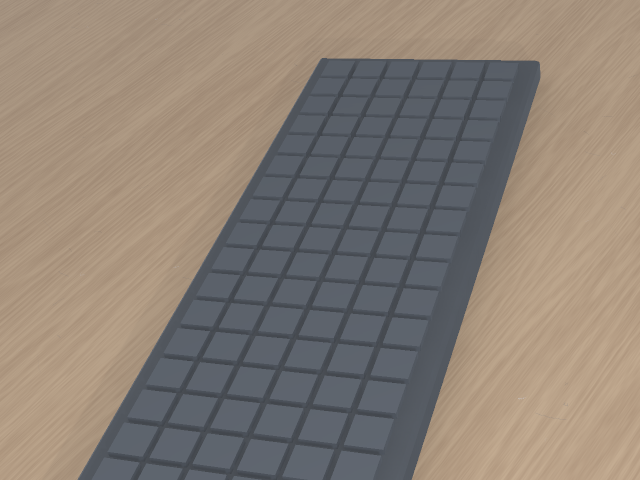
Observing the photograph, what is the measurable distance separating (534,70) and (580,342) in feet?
0.666

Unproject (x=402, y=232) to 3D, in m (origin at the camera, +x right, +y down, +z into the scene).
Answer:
(0.039, -0.004, 0.566)

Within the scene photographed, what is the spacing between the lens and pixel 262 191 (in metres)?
0.608

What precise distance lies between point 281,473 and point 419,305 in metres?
0.102

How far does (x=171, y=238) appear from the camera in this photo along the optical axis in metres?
0.619

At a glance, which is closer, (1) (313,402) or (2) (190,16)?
(1) (313,402)

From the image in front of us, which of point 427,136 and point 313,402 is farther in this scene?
point 427,136

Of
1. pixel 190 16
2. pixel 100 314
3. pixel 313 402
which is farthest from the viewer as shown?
pixel 190 16

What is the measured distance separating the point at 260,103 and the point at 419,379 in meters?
0.269

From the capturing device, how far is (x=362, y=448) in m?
0.463

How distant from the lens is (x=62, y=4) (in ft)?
2.829

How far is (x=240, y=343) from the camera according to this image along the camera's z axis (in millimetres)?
521

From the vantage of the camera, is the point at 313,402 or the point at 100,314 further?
the point at 100,314

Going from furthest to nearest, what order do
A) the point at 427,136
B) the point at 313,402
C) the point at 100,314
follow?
the point at 427,136 > the point at 100,314 > the point at 313,402

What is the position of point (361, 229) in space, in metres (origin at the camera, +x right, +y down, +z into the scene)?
(0.020, -0.005, 0.572)

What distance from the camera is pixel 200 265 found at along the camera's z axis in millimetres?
597

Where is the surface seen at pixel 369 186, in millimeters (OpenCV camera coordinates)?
(25, -26, 595)

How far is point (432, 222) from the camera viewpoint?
1.850ft

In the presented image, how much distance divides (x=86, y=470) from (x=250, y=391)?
73 millimetres

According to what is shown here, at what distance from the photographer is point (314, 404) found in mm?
485

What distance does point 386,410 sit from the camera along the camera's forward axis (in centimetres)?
47.5

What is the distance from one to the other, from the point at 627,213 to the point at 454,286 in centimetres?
10.1

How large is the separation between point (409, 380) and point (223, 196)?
192 mm
